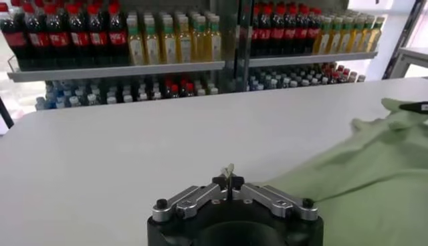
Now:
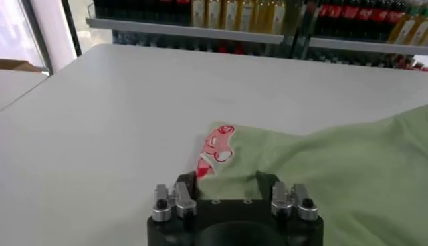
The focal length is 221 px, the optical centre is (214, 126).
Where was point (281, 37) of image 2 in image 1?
[223, 62]
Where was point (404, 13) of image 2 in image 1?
[320, 29]
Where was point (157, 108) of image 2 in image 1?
[109, 185]
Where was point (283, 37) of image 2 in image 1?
[225, 62]
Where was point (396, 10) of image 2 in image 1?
[313, 27]
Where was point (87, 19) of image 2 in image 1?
[9, 73]
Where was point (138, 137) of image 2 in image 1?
[91, 232]
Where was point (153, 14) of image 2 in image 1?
[88, 59]
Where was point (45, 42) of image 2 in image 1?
out of view
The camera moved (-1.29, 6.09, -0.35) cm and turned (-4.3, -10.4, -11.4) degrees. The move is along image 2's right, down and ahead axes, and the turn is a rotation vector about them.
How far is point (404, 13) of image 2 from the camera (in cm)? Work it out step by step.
In image 1: (320, 29)
Lens distortion: small
With the camera's turn undone = (320, 29) rotated by (4.3, 10.4, 11.4) degrees = (403, 26)
Disparity in y = 26 - 13 = 13 px
Pixels from centre = 26 - 126 = -100 px
Depth = (focal length * move down - pixels from centre * move ahead) / disparity = (221 * 6.09 - (-100) * (-0.35)) / 13 = (1345.89 - 35) / 13 = 1310.89 / 13 = 100.8 cm
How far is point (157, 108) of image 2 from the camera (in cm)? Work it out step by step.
In image 1: (109, 185)
Lens distortion: small
With the camera's turn undone = (109, 185) rotated by (4.3, 10.4, 11.4) degrees = (149, 148)
Disparity in y = 148 - 108 = 40 px
Pixels from centre = 148 - 126 = 22 px
Depth = (focal length * move down - pixels from centre * move ahead) / disparity = (221 * 6.09 - 22 * (-0.35)) / 40 = (1345.89 - (-7.7)) / 40 = 1353.59 / 40 = 33.8 cm
